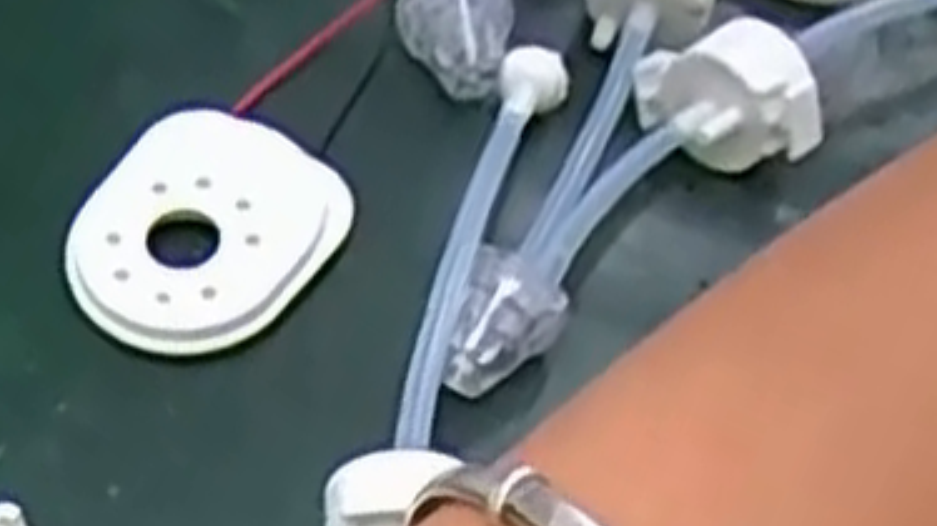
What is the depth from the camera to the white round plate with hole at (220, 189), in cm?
35.1
